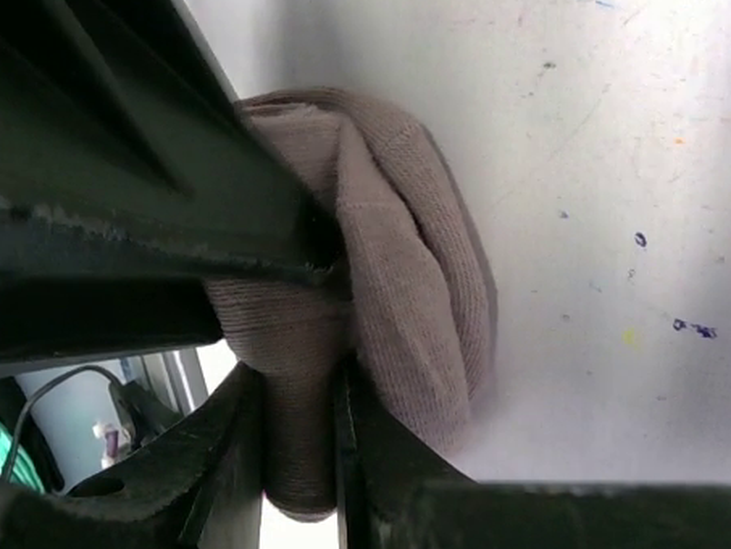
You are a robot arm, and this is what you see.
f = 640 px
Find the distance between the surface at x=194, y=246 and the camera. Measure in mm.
About 86 mm

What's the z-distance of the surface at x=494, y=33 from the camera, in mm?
About 107 mm

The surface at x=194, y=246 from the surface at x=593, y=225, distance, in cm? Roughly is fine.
About 6 cm

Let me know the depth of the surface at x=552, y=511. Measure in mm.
About 33 mm

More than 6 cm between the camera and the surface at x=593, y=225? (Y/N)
Y

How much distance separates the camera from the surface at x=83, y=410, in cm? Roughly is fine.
About 45 cm

